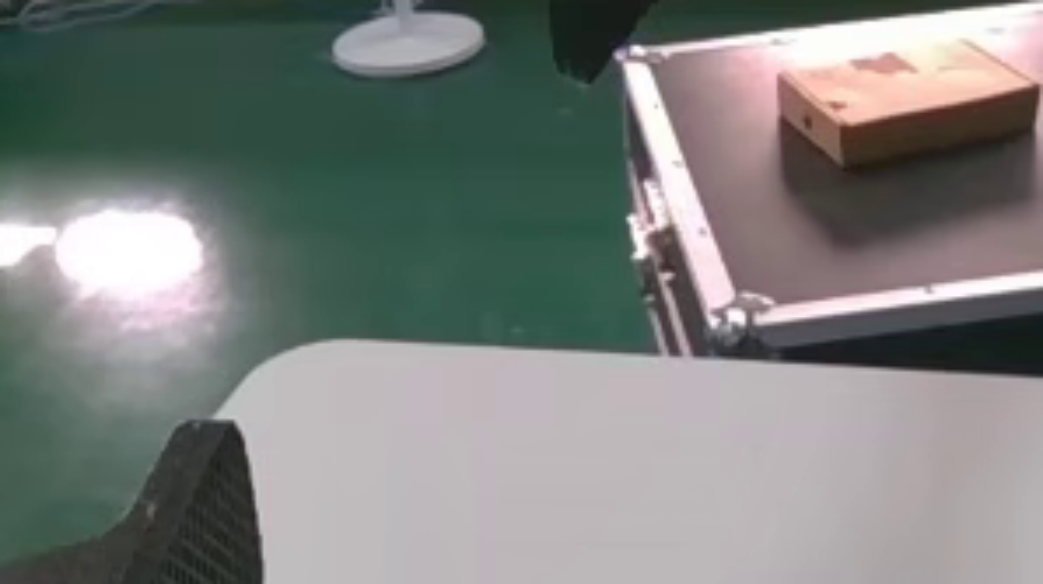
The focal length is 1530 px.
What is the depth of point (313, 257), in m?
2.49
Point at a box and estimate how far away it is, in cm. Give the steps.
Location: (911, 103)
Edges: (788, 122), (1033, 84)
Span in pixels = sqrt((1033 - 788)^2 + (122 - 84)^2) = 248 px
True span: about 25.9 cm
Distance = focal length * true span / span in pixels = 1530 * 25.9 / 248 = 159.8 cm
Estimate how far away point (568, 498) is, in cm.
75.7
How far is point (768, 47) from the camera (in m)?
1.82
